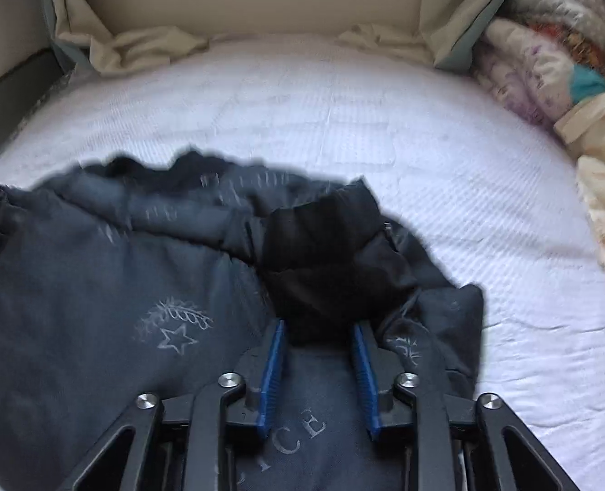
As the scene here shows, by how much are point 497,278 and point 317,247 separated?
5.57 inches

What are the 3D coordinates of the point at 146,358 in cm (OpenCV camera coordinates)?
(-6.8, 4.8, 10.1)

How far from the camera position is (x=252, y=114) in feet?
1.057

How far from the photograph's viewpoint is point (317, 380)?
0.108 metres

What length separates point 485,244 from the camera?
0.598 ft

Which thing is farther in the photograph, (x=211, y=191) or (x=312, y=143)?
(x=312, y=143)

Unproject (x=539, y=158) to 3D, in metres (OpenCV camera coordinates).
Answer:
(0.326, -0.127, 0.271)

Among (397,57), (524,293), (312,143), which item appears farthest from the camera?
(397,57)

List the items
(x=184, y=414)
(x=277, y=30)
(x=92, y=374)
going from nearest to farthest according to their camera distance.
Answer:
(x=184, y=414), (x=92, y=374), (x=277, y=30)

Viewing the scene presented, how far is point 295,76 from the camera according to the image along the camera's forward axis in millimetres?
410

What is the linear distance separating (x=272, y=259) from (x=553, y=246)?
9.76 inches

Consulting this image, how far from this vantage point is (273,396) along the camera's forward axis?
82 millimetres

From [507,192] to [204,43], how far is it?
768 mm

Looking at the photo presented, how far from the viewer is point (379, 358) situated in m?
0.091

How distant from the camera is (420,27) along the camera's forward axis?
512 millimetres

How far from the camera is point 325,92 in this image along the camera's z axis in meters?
0.358

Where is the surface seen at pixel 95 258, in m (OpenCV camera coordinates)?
(-0.117, 0.006, 0.127)

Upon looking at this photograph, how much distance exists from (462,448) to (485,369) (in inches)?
3.63

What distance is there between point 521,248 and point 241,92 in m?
0.411

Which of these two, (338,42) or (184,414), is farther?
(338,42)

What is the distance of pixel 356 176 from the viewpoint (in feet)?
0.765

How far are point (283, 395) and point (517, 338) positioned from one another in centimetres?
14.9

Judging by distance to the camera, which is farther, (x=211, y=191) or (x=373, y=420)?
(x=211, y=191)
